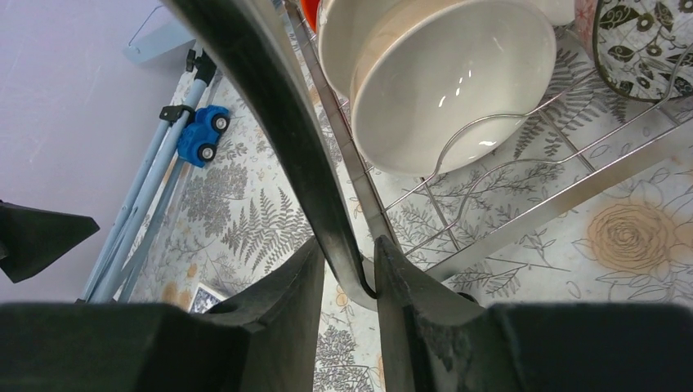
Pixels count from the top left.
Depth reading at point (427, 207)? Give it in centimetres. Approx. 28.8 cm
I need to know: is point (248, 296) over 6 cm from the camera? Yep
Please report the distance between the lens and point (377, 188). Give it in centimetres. Approx. 32.5 cm
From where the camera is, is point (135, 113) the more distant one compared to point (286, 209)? Yep
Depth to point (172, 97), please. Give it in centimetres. Approx. 73.8 cm
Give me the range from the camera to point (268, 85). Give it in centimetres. Approx. 6.9 cm
